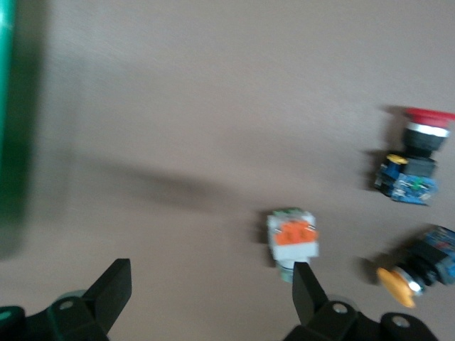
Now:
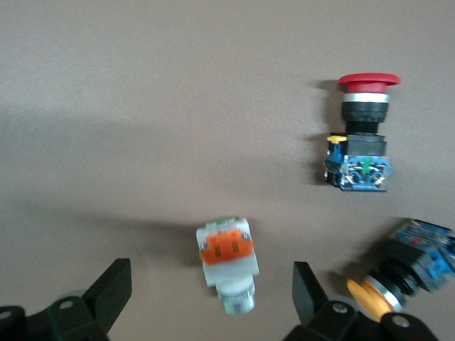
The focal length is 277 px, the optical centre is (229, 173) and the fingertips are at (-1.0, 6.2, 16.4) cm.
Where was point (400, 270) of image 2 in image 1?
[424, 266]
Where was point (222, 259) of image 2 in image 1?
[291, 242]
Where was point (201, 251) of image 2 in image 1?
[275, 233]
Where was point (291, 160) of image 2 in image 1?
[351, 168]
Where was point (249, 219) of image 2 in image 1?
[311, 212]
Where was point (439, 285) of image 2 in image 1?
[453, 282]
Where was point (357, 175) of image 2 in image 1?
[407, 189]
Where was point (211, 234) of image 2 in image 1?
[284, 221]
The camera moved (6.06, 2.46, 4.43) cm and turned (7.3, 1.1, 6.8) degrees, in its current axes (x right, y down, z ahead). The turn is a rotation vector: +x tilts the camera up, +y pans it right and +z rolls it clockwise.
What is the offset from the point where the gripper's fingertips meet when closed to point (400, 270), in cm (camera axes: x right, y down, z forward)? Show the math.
Match in image 1: (424, 266)
Lens distortion: small
Without the rotation = (424, 266) rotated by (-7.3, -1.1, -6.8) degrees = (437, 281)
Parallax in x = 437 - 400 = 37 px
Pixels from centre = 437 - 229 = 208 px
Depth = (focal length * move right - pixels from centre * move ahead) / parallax = (277 * 6.06 - 208 * 4.43) / 37 = (1678.62 - 921.44) / 37 = 757.18 / 37 = 20.5 cm
Right of the camera ~ 12.8 cm
Down from the camera ~ 7.3 cm
Offset = (right, down, depth) - fingertips = (12.8, 7.3, 20.5) - (-1.0, 6.2, 16.4) = (13.8, 1.1, 4.1) cm
Would closing now pinch that exact spot? no
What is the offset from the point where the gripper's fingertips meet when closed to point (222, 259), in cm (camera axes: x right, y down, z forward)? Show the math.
Match in image 1: (291, 242)
Lens distortion: small
Without the rotation = (291, 242) rotated by (-7.3, -1.1, -6.8) degrees = (298, 272)
Parallax in x = 298 - 222 = 76 px
Pixels from centre = 298 - 229 = 69 px
Depth = (focal length * move right - pixels from centre * move ahead) / parallax = (277 * 6.06 - 69 * 4.43) / 76 = (1678.62 - 305.67) / 76 = 1372.95 / 76 = 18.1 cm
Right of the camera = (x - centre x) * depth / focal length = (222 - 229) * 18.1 / 277 = -0.5 cm
Down from the camera = (y - centre y) * depth / focal length = (259 - 173) * 18.1 / 277 = 5.6 cm
Offset = (right, down, depth) - fingertips = (-0.5, 5.6, 18.1) - (-1.0, 6.2, 16.4) = (0.5, -0.6, 1.7) cm
Would closing now pinch that exact spot? no
